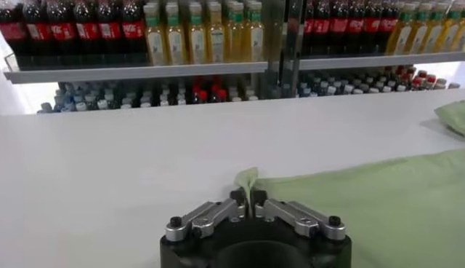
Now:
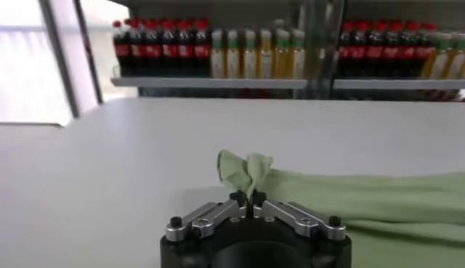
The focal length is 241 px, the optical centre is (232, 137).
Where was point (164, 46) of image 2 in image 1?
[78, 24]
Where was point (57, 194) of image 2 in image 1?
out of view
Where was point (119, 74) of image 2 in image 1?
[17, 67]
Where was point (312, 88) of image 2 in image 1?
[274, 71]
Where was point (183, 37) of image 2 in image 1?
[104, 12]
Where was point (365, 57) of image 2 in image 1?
[330, 32]
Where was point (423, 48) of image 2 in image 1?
[388, 20]
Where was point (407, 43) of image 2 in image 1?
[373, 14]
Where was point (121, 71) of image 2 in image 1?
[19, 62]
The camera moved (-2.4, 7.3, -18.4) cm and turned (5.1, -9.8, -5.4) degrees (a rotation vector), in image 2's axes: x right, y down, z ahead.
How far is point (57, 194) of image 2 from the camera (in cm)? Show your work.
In image 1: out of view, so can't triangulate
Estimated depth ≈ 27.2 cm
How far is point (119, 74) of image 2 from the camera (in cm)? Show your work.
In image 1: (17, 67)
Lens distortion: small
Corrected for the turn = (17, 67) rotated by (-5.1, 9.8, 5.4) degrees = (91, 81)
Disparity in x = 91 - 119 = -28 px
Pixels from centre = 91 - 232 = -141 px
Depth = (focal length * move right - pixels from centre * move ahead) / disparity = (241 * (-2.4) - (-141) * (-18.4)) / (-28) = (-578.4 - 2594.4) / (-28) = -3172.8 / (-28) = 113.3 cm
